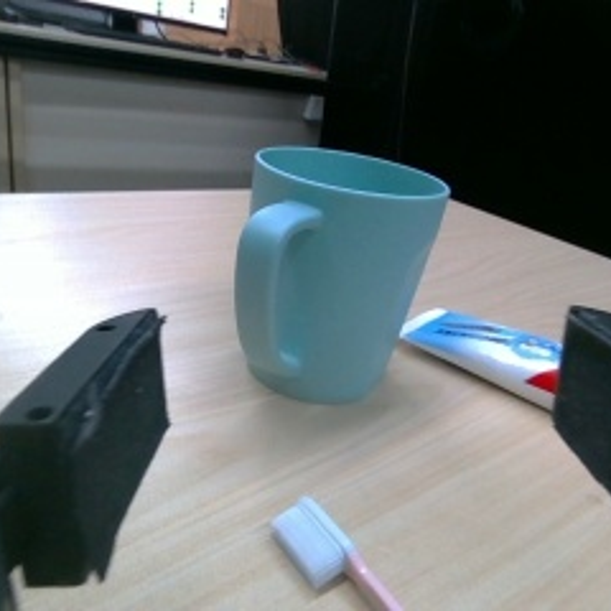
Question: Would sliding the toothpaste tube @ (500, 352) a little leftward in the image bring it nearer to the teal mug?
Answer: yes

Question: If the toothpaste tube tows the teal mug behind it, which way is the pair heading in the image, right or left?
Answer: right

